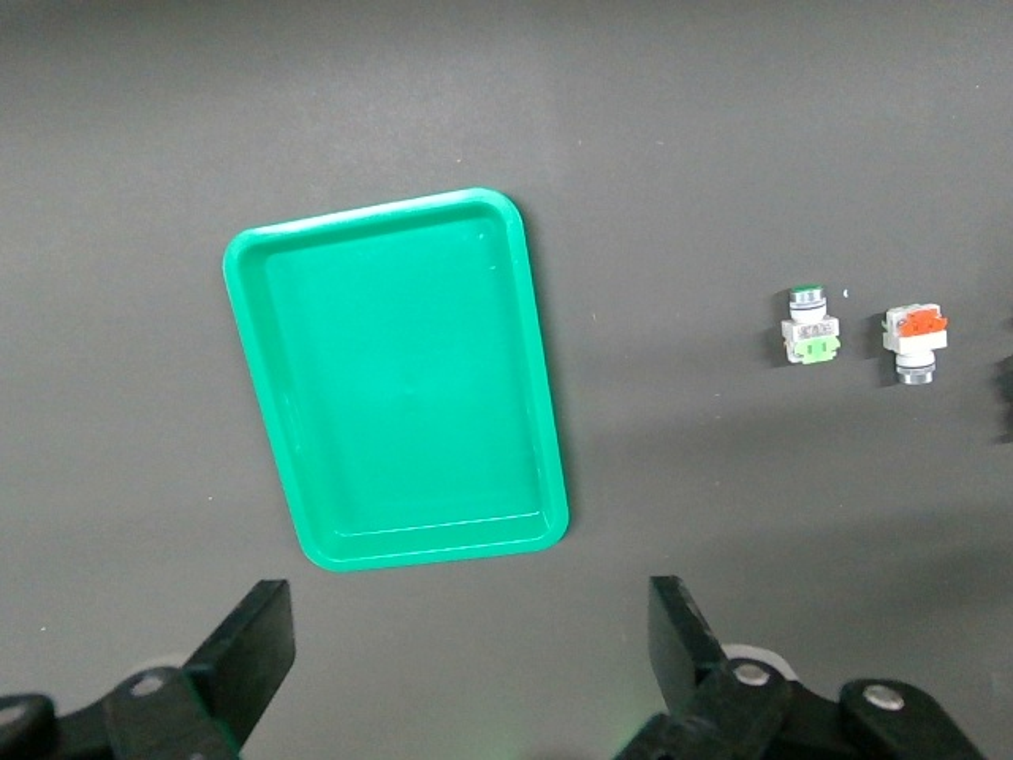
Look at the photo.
(1) Determine whether the green tray at column 388, row 317 is narrower than 26 inches. Return JSON.
Solution: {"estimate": true}
(2) What depth does the camera see the green tray at column 388, row 317 at? (Unit: inches) Round it. Return JSON.
Solution: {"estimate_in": 22}
